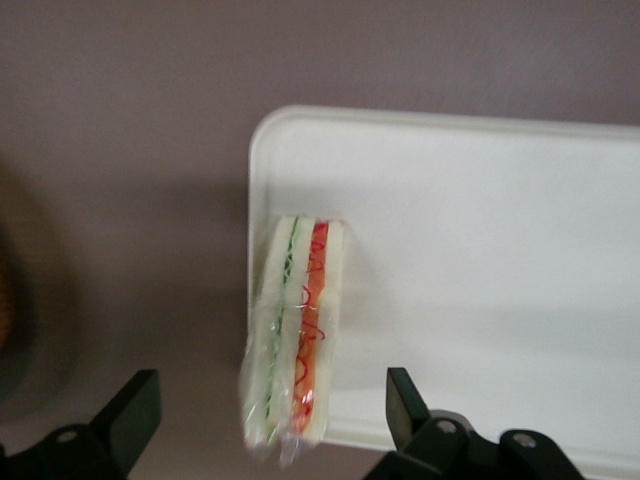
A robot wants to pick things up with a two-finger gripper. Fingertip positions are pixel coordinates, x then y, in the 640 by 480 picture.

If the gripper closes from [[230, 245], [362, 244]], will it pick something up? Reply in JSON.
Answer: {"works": false, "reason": "slips"}

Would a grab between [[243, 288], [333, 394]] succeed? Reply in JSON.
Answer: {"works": false, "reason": "finger_hits_object"}

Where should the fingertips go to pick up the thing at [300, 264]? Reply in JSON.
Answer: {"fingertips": [[237, 321], [353, 335]]}

